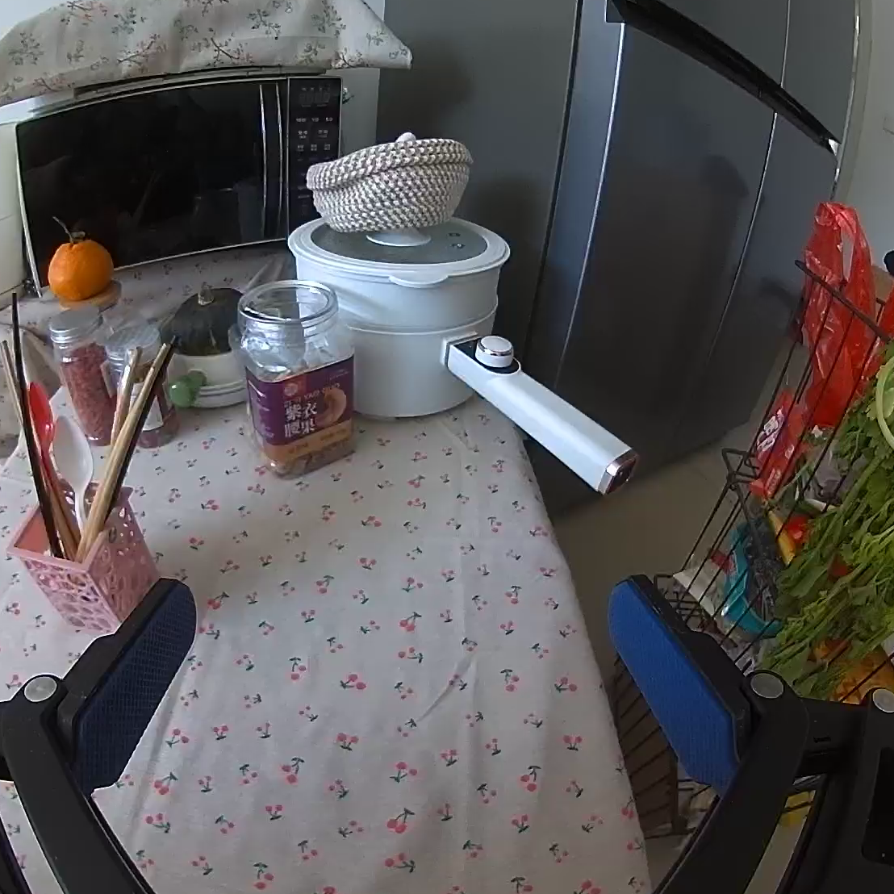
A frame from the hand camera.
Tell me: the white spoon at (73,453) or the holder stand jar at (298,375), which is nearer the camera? white spoon
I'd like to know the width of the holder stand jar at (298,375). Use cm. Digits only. 9.4
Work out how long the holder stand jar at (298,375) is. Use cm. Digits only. 17.7
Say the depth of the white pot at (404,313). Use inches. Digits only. 17.4
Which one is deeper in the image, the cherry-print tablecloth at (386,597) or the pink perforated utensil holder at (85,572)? cherry-print tablecloth
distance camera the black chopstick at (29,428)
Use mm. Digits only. 277
